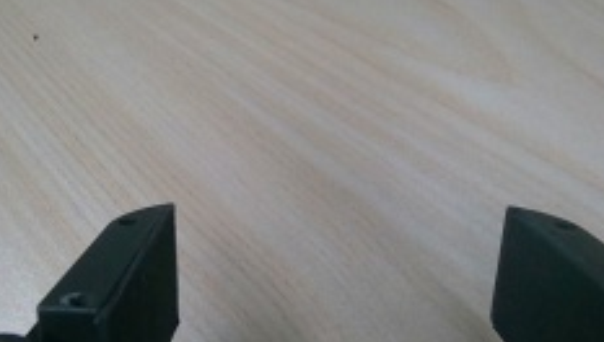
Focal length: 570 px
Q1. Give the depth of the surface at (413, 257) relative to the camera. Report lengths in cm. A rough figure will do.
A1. 12 cm

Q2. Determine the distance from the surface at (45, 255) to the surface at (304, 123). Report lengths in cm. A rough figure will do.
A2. 7 cm

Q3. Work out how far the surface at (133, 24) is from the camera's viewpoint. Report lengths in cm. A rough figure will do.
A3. 17 cm

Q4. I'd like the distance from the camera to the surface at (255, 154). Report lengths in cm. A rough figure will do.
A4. 14 cm

